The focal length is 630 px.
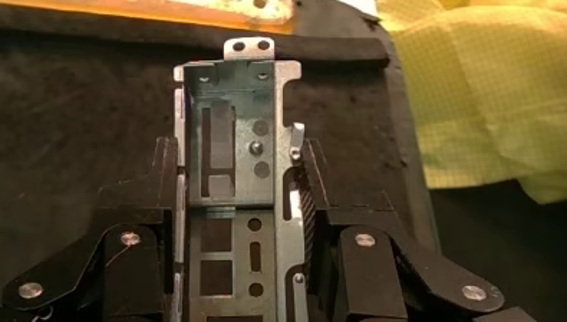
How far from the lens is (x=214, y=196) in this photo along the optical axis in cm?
14.9

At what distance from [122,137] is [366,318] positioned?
0.921 feet

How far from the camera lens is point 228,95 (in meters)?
0.159

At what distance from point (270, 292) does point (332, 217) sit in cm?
3.1

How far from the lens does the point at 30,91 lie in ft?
1.148

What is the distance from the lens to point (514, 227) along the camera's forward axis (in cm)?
49.9

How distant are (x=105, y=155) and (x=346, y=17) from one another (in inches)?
8.33

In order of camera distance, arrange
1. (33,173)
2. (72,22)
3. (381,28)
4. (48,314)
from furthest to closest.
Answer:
1. (381,28)
2. (72,22)
3. (33,173)
4. (48,314)

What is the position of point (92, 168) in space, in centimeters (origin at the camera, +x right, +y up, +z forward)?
(-10.6, -0.4, 33.5)

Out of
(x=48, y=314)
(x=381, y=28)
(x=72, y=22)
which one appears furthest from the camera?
(x=381, y=28)

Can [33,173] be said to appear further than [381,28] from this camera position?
No

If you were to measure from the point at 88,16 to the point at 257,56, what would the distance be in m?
0.263

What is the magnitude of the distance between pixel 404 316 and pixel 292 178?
0.059m

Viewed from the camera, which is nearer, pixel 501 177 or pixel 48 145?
pixel 48 145

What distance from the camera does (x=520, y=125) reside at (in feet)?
1.598

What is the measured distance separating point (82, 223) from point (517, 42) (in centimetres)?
34.6

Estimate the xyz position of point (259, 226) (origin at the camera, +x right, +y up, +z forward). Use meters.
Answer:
(-0.006, -0.015, 0.148)

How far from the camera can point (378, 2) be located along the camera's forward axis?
54.9cm

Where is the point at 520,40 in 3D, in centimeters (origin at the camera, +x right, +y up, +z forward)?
(17.3, 8.9, 48.7)

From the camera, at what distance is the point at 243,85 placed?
15.8 centimetres

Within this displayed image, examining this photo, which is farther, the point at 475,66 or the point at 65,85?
the point at 475,66

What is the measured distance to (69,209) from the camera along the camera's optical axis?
1.047ft

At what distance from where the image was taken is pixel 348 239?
111mm
